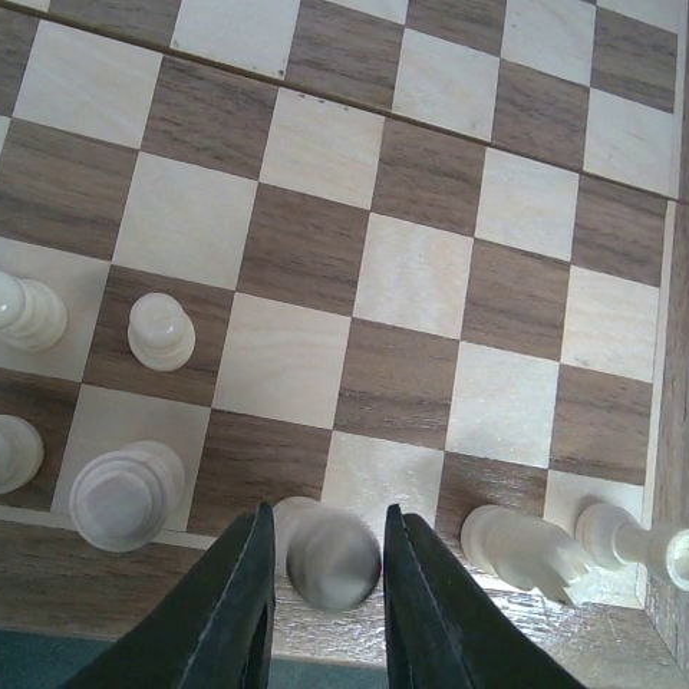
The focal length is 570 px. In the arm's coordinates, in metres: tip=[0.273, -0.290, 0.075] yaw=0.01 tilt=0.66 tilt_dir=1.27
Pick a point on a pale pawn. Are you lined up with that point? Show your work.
Pale pawn: at (20, 309)
Going straight down, the gripper lands at: (332, 543)
Error right in the image ≈ -0.058 m
Error up in the image ≈ 0.042 m
Image right, in the arm's axes = (cos(yaw), sin(yaw)) = (cos(0.01), sin(0.01)) = (1.000, 0.010)
Image up, in the arm's axes = (-sin(yaw), cos(yaw)) = (-0.010, 1.000)
Move = error right * image right + error up * image up = -0.058 * (1.000, 0.010) + 0.042 * (-0.010, 1.000) = (-0.058, 0.041) m
New position = tip + move = (0.273, -0.290) + (-0.058, 0.041) = (0.215, -0.249) m
Distance to move = sqrt((-0.058)^2 + 0.041^2) = 0.071 m
Lined up (within 0.02 m)? 0.071 >= 0.02, so no
